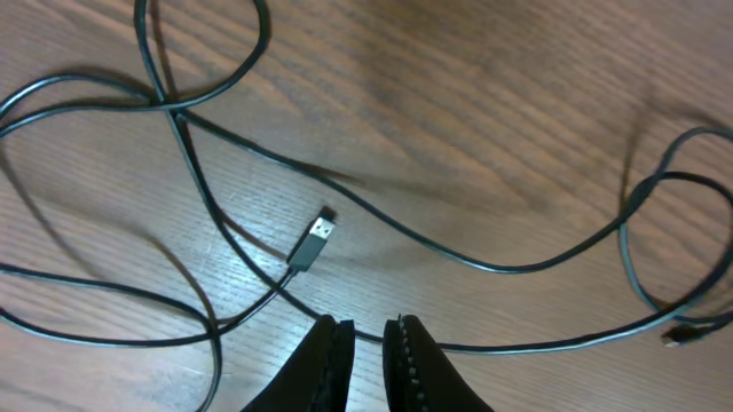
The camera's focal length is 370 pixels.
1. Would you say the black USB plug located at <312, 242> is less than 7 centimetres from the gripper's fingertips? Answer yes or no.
No
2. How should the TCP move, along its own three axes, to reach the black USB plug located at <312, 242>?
Left 3.6 centimetres, down 5.2 centimetres, forward 13.2 centimetres
